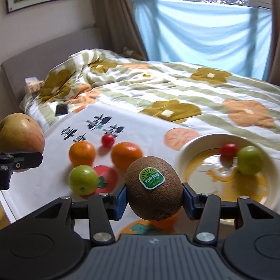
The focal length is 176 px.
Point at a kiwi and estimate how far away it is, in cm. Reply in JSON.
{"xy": [154, 188], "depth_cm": 11.7}
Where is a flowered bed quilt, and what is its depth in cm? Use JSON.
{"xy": [198, 89], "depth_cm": 96.4}
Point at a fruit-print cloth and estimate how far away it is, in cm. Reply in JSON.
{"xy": [146, 127], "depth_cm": 43.2}
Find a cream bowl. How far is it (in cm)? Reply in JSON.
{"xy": [271, 165], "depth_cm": 27.6}
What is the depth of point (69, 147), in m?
0.399
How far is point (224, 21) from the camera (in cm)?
112.7
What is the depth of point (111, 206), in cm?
9.7
